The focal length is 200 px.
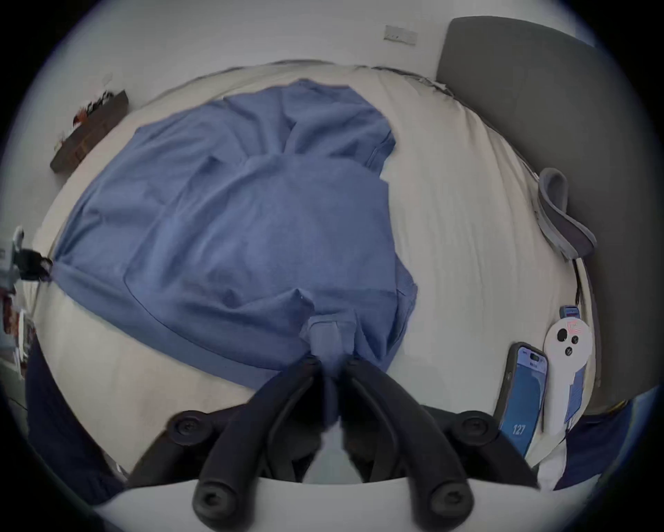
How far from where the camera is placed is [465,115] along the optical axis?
0.376m

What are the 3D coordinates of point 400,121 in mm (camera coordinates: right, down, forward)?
(122, -255, 271)

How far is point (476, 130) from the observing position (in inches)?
12.50

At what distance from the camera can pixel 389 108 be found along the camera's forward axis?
29.7 centimetres

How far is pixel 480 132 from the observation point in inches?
12.46

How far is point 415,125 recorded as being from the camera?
0.273m

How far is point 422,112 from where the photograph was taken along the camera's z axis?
0.312 metres

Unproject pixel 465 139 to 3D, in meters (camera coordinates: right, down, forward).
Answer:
(0.266, -0.254, 0.278)

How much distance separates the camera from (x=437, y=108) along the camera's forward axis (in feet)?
1.167

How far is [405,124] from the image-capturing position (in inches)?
10.52

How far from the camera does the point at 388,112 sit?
0.926ft
